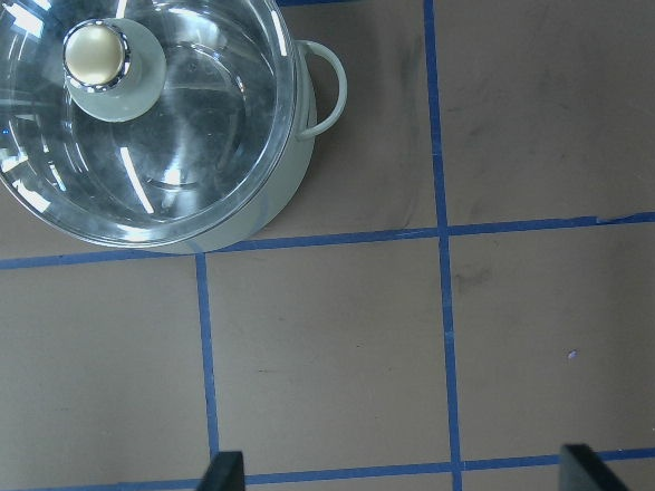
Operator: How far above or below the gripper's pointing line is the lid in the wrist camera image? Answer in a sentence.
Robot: The gripper's vertical error to the lid, expressed in its own frame, is 12.7 cm up.
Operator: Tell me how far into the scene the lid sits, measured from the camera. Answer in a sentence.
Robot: Measured from the camera, the lid is 44.3 cm away.
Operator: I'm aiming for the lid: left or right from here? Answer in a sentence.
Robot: To bring the tool in line with the lid, nudge it left.
